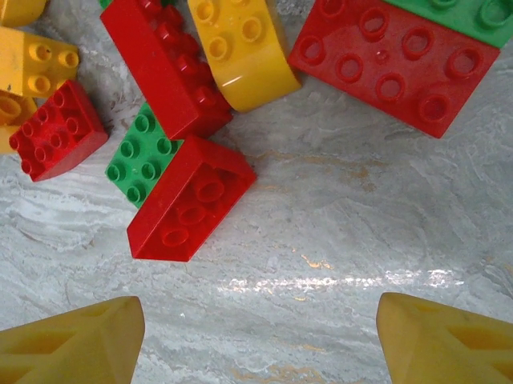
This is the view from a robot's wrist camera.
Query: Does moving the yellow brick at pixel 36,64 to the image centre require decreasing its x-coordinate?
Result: No
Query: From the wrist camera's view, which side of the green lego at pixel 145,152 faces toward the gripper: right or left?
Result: Right
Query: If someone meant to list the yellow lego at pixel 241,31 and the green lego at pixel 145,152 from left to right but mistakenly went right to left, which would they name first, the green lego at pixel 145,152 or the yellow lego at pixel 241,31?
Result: The yellow lego
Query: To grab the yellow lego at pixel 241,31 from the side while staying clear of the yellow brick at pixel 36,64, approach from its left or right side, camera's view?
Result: Right
